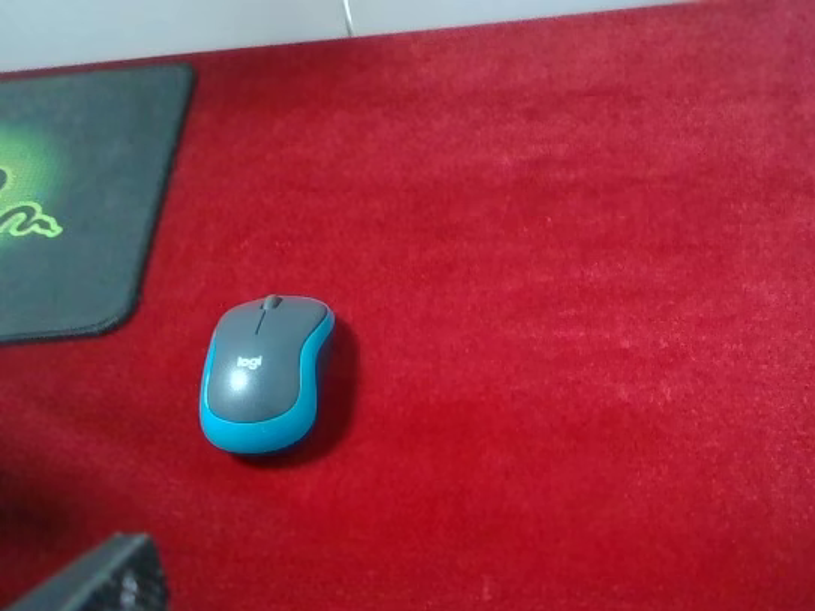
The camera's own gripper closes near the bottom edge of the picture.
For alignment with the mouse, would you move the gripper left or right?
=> Left, I think.
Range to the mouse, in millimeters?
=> 425 mm or so.
